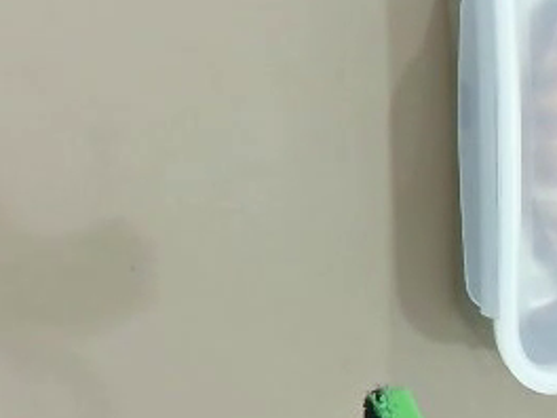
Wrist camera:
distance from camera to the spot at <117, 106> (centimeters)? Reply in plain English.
The image puts the spot at <117, 106> at a depth of 28.9 cm.
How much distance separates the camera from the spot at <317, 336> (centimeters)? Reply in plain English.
Relative to the camera, the spot at <317, 336> sits at a depth of 32.5 cm.
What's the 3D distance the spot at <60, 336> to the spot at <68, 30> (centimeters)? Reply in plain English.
As the crow flies, the spot at <60, 336> to the spot at <68, 30> is 12.2 cm.
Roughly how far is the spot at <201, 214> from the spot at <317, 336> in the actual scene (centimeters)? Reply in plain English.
distance from the spot at <201, 214> to the spot at <317, 336> is roughly 7.4 cm
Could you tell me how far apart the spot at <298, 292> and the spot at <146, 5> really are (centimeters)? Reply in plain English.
Between the spot at <298, 292> and the spot at <146, 5>, the distance is 13.2 cm.
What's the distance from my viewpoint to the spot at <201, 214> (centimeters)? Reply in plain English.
From where the picture was taken, the spot at <201, 214> is about 30.4 cm away.
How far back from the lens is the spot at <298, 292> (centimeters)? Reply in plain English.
The spot at <298, 292> lies at roughly 31.9 cm from the camera.
